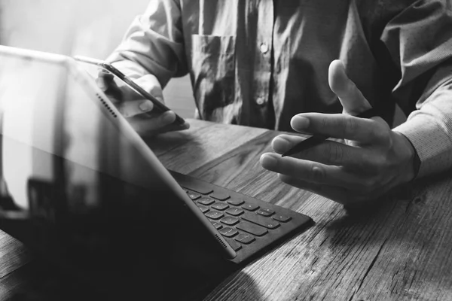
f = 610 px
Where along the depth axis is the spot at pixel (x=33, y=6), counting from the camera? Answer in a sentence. I'd say 1.47 metres.
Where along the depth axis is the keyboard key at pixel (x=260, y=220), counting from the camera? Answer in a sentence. I'd say 0.58 metres.
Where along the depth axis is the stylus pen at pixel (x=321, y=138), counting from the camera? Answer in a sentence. I'd say 0.60 metres.
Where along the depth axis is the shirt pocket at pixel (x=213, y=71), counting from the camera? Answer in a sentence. I'd say 1.11 metres.
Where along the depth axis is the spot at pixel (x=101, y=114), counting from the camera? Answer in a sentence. I'd say 0.41 metres.
